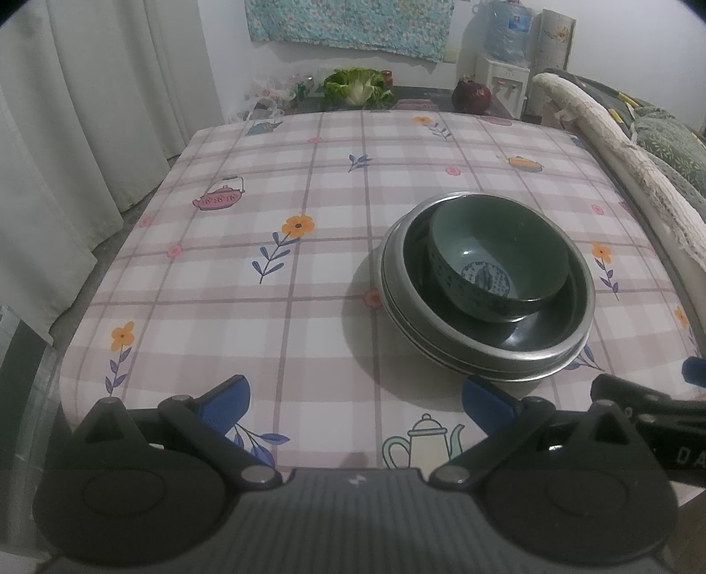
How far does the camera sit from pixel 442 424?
219 millimetres

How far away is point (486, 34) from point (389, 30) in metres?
0.60

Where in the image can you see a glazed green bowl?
(497, 265)

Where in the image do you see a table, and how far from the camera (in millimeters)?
[265,309], 285 millimeters

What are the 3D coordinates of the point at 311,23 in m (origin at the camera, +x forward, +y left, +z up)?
(1.482, 0.268, 1.684)

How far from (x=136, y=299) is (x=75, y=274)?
1016 millimetres

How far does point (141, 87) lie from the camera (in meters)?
1.11

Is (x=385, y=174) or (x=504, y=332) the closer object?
(x=504, y=332)

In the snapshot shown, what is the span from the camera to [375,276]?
0.30 metres

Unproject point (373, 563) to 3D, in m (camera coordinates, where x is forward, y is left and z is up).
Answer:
(0.037, -0.003, -0.039)

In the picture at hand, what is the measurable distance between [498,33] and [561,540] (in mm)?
2140

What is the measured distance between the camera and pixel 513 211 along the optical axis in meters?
0.26

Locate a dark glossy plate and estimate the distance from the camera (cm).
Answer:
(547, 329), 22.9 cm

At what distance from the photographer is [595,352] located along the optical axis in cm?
24.4

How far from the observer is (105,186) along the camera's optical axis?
997 mm

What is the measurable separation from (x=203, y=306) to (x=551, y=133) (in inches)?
27.08

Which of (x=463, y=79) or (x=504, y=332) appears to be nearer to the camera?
(x=504, y=332)

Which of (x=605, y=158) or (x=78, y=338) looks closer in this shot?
(x=78, y=338)

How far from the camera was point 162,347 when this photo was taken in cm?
26.1

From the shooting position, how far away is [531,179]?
0.41 meters
